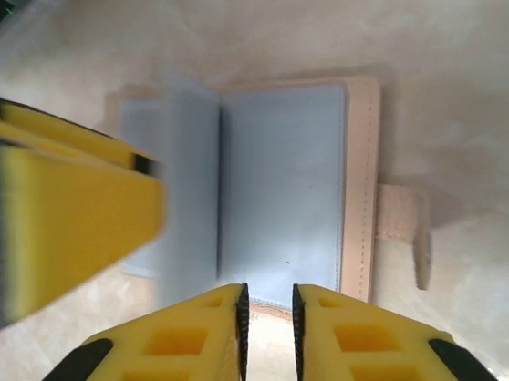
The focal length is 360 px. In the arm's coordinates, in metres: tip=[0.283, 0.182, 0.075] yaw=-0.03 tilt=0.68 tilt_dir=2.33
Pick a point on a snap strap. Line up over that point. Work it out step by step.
Snap strap: pixel (406, 226)
Going straight down, the gripper lands at: (347, 252)
Error right in the picture ≈ 0.023 m
Error up in the picture ≈ 0.013 m
Picture right, in the arm's axes = (cos(yaw), sin(yaw)) = (cos(-0.03), sin(-0.03)) = (1.000, -0.030)
Picture up, in the arm's axes = (-sin(yaw), cos(yaw)) = (0.030, 1.000)
Move = error right * picture right + error up * picture up = 0.023 * (1.000, -0.030) + 0.013 * (0.030, 1.000) = (0.023, 0.012) m
Target = tip + move = (0.283, 0.182) + (0.023, 0.012) = (0.306, 0.194) m
Distance to move = sqrt(0.023^2 + 0.012^2) = 0.026 m
Lined up already (within 0.02 m)? 0.026 >= 0.02, so no
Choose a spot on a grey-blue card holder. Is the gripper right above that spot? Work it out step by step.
Grey-blue card holder: pixel (283, 185)
Going straight down, the gripper lands at: (347, 252)
Error right in the picture ≈ -0.028 m
Error up in the picture ≈ 0.027 m
Picture right, in the arm's axes = (cos(yaw), sin(yaw)) = (cos(-0.03), sin(-0.03)) = (1.000, -0.030)
Picture up, in the arm's axes = (-sin(yaw), cos(yaw)) = (0.030, 1.000)
Move = error right * picture right + error up * picture up = -0.028 * (1.000, -0.030) + 0.027 * (0.030, 1.000) = (-0.027, 0.028) m
Target = tip + move = (0.283, 0.182) + (-0.027, 0.028) = (0.256, 0.210) m
Distance to move = sqrt((-0.027)^2 + 0.028^2) = 0.039 m
Lined up (within 0.02 m)? 0.039 >= 0.02, so no
